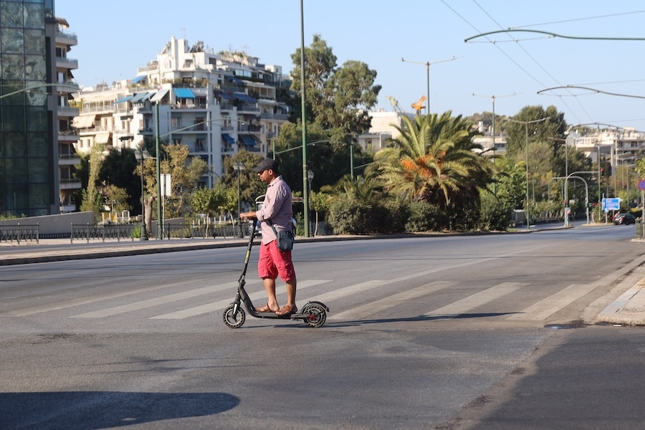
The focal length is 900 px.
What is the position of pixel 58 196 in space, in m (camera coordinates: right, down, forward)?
(-20.95, -1.51, 71.12)

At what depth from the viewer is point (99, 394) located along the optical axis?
6.62 meters

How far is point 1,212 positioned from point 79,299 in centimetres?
5395

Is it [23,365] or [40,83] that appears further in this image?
[40,83]

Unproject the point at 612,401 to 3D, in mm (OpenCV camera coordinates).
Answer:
(2017, 1299, 6238)

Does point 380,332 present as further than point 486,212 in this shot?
No

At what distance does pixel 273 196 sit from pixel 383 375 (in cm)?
313

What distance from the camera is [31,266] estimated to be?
21.7 meters

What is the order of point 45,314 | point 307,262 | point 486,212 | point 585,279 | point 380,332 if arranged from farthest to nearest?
point 486,212, point 307,262, point 585,279, point 45,314, point 380,332

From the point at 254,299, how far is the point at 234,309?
296cm

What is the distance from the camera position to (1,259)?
2233 cm

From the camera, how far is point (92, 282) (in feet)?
53.5

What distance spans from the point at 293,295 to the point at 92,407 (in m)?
3.94

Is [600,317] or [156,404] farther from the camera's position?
[600,317]

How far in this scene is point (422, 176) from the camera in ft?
182

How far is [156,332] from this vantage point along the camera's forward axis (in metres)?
9.92

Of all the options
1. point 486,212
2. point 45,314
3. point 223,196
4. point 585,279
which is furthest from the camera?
point 223,196

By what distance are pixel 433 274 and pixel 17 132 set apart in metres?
56.1

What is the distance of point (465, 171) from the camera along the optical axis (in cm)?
5341

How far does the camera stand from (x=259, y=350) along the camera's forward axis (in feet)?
28.2

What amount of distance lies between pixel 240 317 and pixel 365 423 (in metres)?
4.54

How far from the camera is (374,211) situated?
50125 millimetres

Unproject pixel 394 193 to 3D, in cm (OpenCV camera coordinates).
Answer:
(443, -130, 5512)
